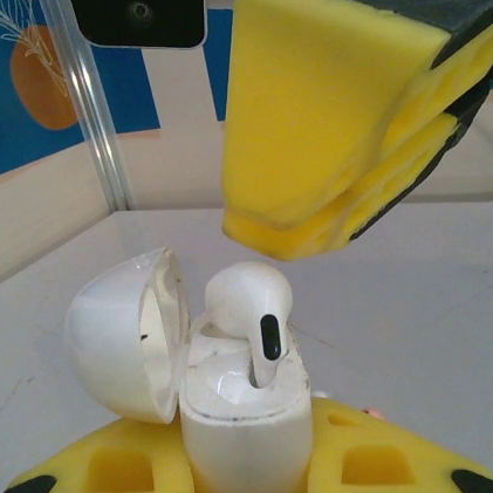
Teleop here, how wide is the lid so I can set the jaws?
Approx. 2.0 centimeters.
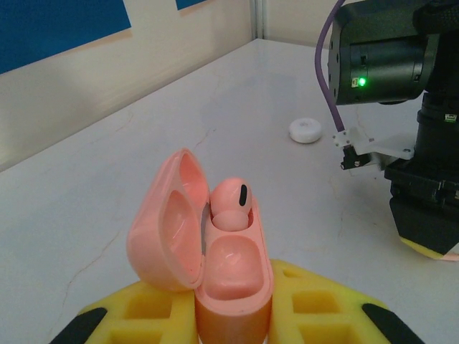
Teleop here, how wide is the seated earbud so I can set the jaws?
Approx. 1.4 centimeters.
